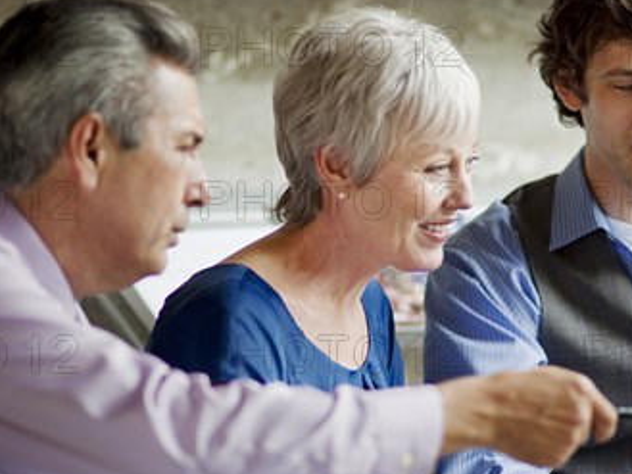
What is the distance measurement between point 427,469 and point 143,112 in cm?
45

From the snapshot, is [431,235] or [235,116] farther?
[235,116]

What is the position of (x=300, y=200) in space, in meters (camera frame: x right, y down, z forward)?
(-0.02, -0.05, 2.22)

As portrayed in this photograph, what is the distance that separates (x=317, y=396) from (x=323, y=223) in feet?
2.61

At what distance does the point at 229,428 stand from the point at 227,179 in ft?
8.16

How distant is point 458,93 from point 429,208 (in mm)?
153

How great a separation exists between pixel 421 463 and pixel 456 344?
3.14 ft

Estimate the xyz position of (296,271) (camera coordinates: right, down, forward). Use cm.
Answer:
(-2, 4, 218)

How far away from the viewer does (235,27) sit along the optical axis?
3832mm

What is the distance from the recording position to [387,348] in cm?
233

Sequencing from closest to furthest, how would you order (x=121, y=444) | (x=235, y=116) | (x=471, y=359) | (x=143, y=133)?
(x=121, y=444), (x=143, y=133), (x=471, y=359), (x=235, y=116)

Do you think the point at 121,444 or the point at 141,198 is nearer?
the point at 121,444

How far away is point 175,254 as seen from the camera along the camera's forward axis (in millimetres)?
3376

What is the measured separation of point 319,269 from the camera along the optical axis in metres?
2.20

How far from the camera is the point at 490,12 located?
13.4 ft

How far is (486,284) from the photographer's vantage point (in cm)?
244

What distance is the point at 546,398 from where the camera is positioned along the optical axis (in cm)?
145

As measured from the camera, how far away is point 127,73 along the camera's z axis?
5.30 feet

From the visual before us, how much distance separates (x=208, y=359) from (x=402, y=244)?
1.08 feet

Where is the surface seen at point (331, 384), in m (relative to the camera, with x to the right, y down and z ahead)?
(0.02, 0.19, 2.14)

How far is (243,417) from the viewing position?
1.40 m

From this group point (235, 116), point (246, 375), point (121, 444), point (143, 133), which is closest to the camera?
point (121, 444)

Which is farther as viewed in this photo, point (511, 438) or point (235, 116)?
point (235, 116)
